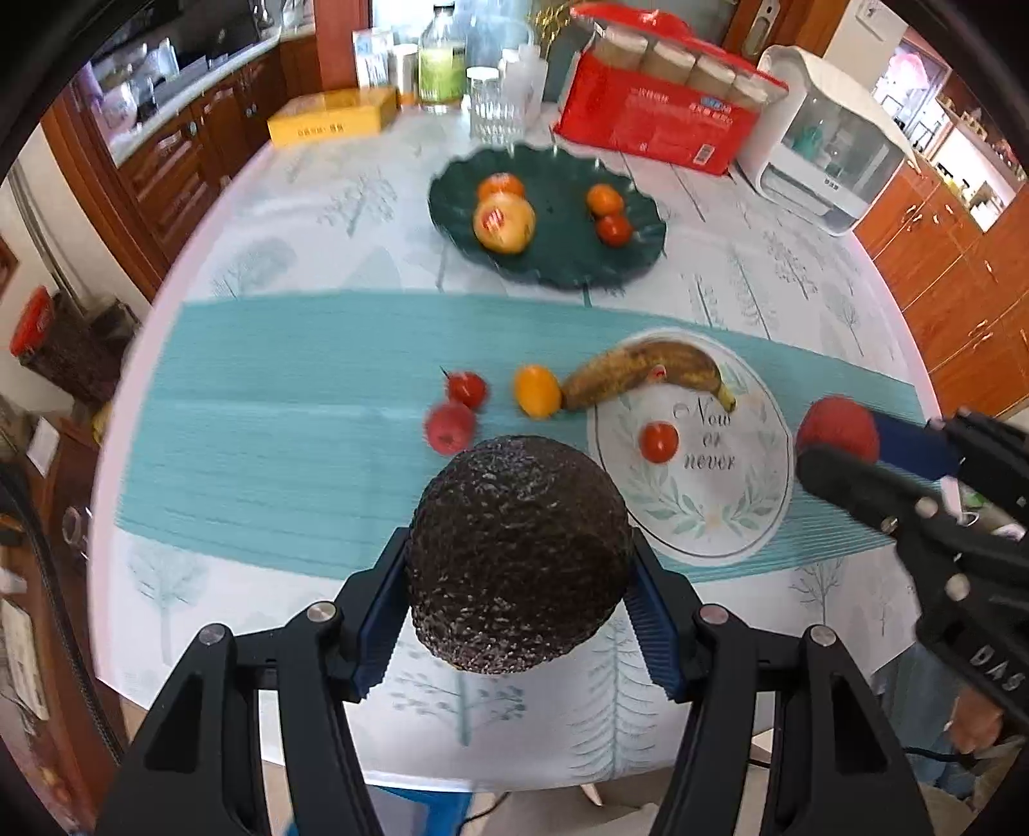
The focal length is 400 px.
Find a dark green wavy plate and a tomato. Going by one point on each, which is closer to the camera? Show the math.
Dark green wavy plate: pixel (566, 253), depth ≈ 33.9 cm
Tomato: pixel (659, 439), depth ≈ 26.3 cm
Compare the depths: 26.3 < 33.9
Closer to the camera: tomato
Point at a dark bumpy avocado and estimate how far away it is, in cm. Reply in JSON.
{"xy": [519, 529], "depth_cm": 7.9}
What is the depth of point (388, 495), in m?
0.248
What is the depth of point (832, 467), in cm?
9.2
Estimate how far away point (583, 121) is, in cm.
40.3
